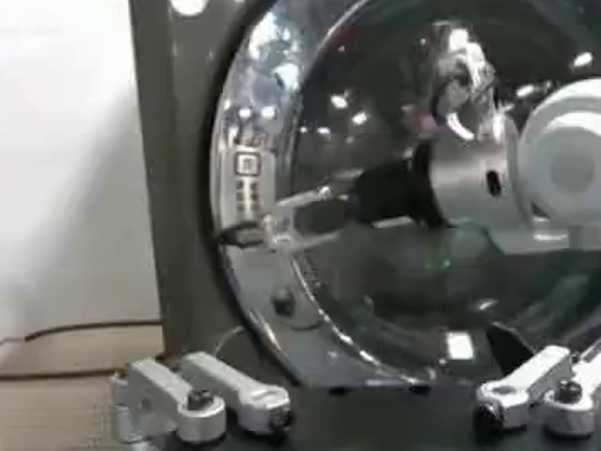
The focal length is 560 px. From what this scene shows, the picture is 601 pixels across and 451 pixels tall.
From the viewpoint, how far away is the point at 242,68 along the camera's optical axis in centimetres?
52.0

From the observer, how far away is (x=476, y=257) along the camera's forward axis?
594 millimetres

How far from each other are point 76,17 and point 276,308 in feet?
3.439

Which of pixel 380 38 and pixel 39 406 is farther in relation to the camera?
pixel 39 406

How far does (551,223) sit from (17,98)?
1.308 m

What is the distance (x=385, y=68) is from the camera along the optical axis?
56.2 cm

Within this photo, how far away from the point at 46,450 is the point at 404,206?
3.191 ft

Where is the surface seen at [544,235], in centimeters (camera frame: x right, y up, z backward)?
(16.8, -0.7, -37.2)

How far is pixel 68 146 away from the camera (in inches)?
53.05

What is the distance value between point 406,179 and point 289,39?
196 millimetres

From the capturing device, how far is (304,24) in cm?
51.8

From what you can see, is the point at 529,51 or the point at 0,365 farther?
the point at 0,365

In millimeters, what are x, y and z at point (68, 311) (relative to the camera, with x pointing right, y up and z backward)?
(-557, -207, -1400)

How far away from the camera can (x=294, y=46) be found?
520 millimetres

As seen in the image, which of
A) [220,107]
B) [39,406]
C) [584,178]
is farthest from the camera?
[39,406]

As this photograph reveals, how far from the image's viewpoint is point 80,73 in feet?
4.340

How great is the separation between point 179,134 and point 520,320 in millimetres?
414

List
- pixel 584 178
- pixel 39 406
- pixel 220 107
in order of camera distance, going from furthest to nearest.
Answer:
pixel 39 406 > pixel 220 107 > pixel 584 178

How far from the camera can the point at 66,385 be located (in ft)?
3.454

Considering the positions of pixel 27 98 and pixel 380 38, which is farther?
pixel 27 98

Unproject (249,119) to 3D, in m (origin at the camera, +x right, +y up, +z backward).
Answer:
(-0.047, 0.100, -0.525)

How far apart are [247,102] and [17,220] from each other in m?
1.059

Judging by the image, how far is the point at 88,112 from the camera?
133.5cm
